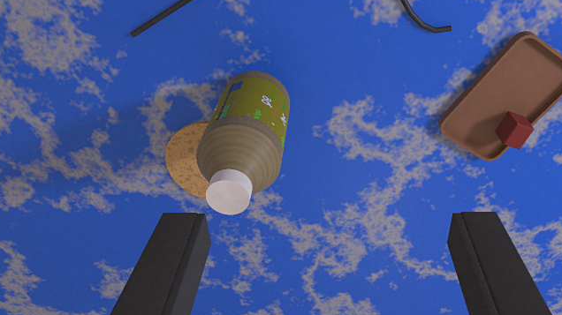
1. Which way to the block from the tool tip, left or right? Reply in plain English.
To reach the block, the hand has to go right.
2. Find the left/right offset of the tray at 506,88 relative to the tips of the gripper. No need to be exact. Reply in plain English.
Relative to the jaws, the side-to-side position of the tray is 167 mm right.
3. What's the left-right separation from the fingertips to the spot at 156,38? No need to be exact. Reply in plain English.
With respect to the gripper tips, the lateral displacement of the spot at 156,38 is 150 mm left.
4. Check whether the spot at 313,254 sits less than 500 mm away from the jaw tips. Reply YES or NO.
YES
